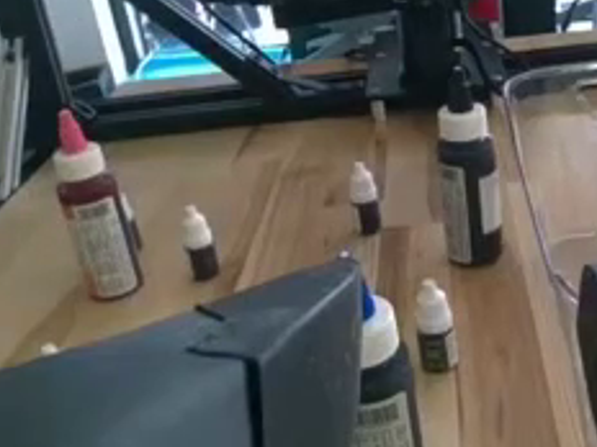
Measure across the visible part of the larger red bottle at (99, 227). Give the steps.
Actual size ≈ 11.9 cm
Endpoints: (61, 112), (123, 297)
Size in pixels = √((123 − 61)² + (297 − 112)²) = 195 px
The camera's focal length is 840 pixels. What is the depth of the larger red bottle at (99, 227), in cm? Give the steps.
Distance from the camera = focal length × actual size ÷ size in pixels = 840 × 11.9 ÷ 195 = 51.3 cm
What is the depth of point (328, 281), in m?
0.100
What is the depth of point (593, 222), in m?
0.539
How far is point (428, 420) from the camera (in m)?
0.388
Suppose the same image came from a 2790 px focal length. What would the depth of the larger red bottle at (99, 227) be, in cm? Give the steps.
Distance from the camera = focal length × actual size ÷ size in pixels = 2790 × 11.9 ÷ 195 = 170.3 cm
